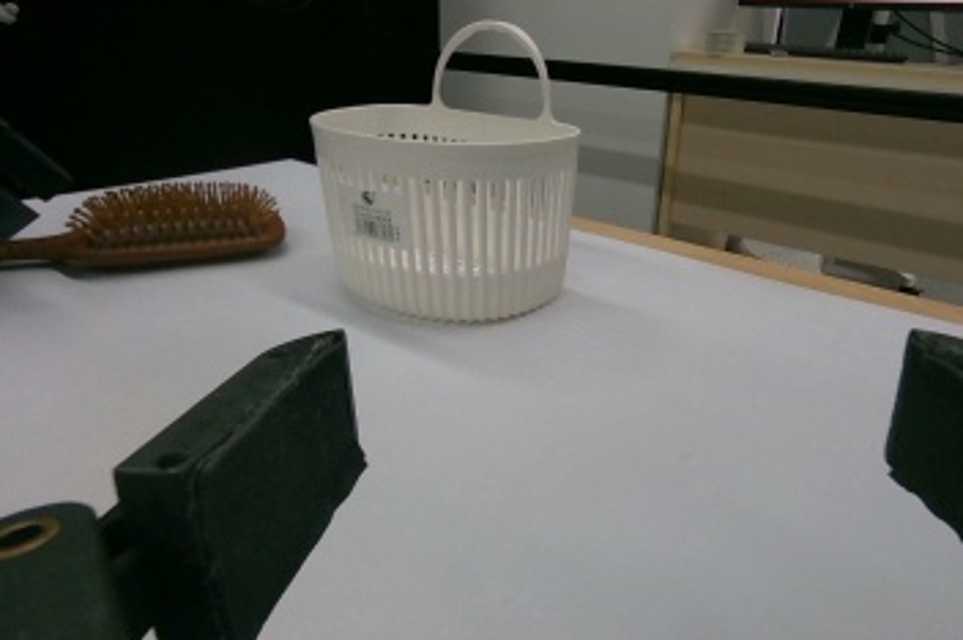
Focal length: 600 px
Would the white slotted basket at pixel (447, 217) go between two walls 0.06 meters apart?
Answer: no
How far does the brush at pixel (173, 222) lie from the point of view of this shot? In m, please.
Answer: around 0.398 meters
